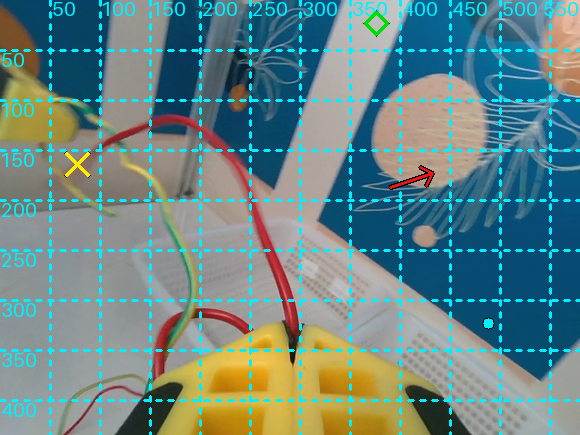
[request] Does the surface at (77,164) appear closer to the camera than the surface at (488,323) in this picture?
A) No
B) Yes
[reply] A)
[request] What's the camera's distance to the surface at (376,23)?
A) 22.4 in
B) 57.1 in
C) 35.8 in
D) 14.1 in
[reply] A)
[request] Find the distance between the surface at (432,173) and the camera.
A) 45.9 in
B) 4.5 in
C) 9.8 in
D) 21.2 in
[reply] D)
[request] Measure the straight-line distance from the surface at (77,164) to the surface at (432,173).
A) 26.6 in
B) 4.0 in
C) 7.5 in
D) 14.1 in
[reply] A)
